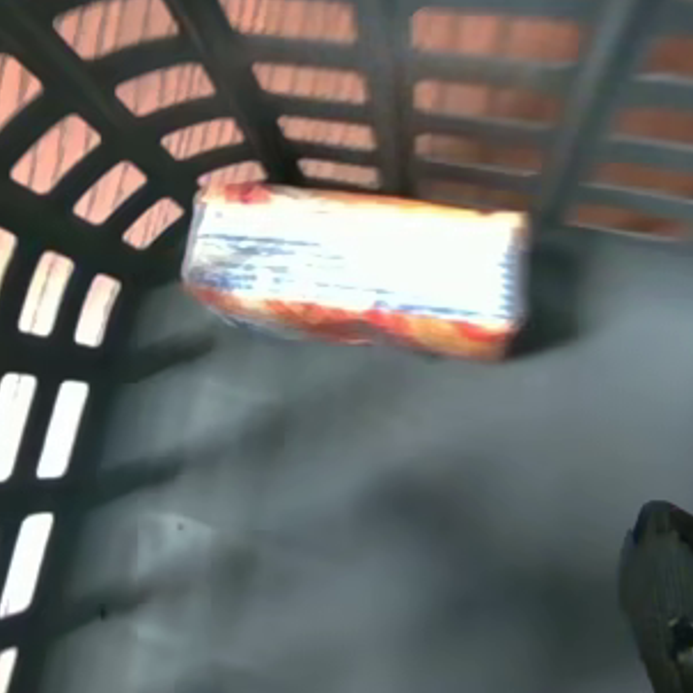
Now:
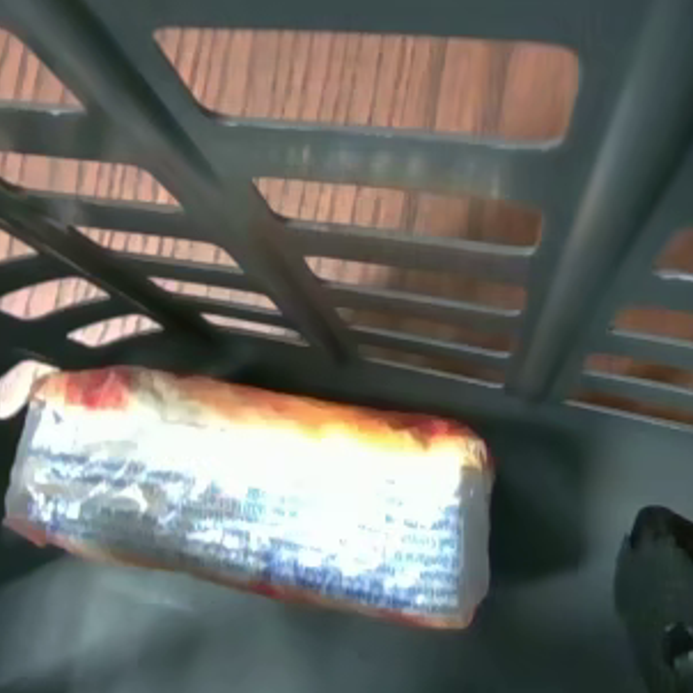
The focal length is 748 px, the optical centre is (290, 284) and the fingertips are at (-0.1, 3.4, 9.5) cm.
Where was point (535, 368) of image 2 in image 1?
[552, 181]
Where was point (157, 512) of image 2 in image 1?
[298, 268]
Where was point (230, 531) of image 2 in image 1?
[351, 277]
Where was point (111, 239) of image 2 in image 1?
[273, 78]
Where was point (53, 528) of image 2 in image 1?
[222, 285]
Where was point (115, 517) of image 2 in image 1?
[269, 272]
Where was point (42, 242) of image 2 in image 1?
[223, 80]
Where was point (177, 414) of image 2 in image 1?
[309, 205]
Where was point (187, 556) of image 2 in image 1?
[321, 296]
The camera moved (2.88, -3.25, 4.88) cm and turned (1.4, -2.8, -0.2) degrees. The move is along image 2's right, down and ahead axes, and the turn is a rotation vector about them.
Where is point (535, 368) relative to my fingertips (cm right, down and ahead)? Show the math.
Match in image 1: (552, 181)
Lens distortion: small
Corrected for the turn = (552, 181) rotated by (-1.4, 2.8, 0.2) degrees = (593, 199)
Shift in y = 199 - 368 = -169 px
Pixels from centre = 199 - 284 = -85 px
Depth = (focal length * move down - pixels from centre * move ahead) / shift = (748 * (-3.25) - (-85) * 4.88) / (-169) = (-2431 - (-414.8)) / (-169) = -2016.2 / (-169) = 11.9 cm
Right of the camera = (x - centre x) * depth / focal length = (535 - 290) * 11.9 / 748 = 3.9 cm
Down from the camera = (y - centre y) * depth / focal length = (368 - 284) * 11.9 / 748 = 1.3 cm
From the fingertips = (right, down, depth) - fingertips = (3.9, 1.3, 11.9) - (-0.1, 3.4, 9.5) = (4.0, -2.1, 2.4) cm
Between the fingers? no
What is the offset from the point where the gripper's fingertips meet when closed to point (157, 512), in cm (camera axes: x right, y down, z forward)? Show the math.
Match in image 1: (298, 268)
Lens distortion: small
Corrected for the turn = (298, 268) rotated by (-1.4, 2.8, 0.2) degrees = (335, 286)
Shift in y = 286 - 512 = -226 px
Pixels from centre = 286 - 284 = 2 px
Depth = (focal length * move down - pixels from centre * move ahead) / shift = (748 * (-3.25) - 2 * 4.88) / (-226) = (-2431 - 9.76) / (-226) = -2440.76 / (-226) = 10.8 cm
Right of the camera = (x - centre x) * depth / focal length = (157 - 290) * 10.8 / 748 = -1.9 cm
Down from the camera = (y - centre y) * depth / focal length = (512 - 284) * 10.8 / 748 = 3.3 cm
From the fingertips = (right, down, depth) - fingertips = (-1.9, 3.3, 10.8) - (-0.1, 3.4, 9.5) = (-1.8, -0.1, 1.3) cm
Between the fingers? maybe
